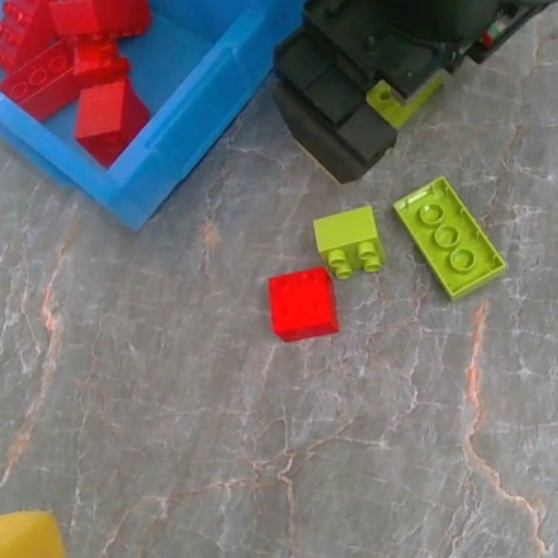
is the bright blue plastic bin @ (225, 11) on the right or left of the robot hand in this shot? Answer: left
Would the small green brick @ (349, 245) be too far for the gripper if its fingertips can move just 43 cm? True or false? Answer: false
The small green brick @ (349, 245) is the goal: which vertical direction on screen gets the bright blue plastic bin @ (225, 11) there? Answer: down
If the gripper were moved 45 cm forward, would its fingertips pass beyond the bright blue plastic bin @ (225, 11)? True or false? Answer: true
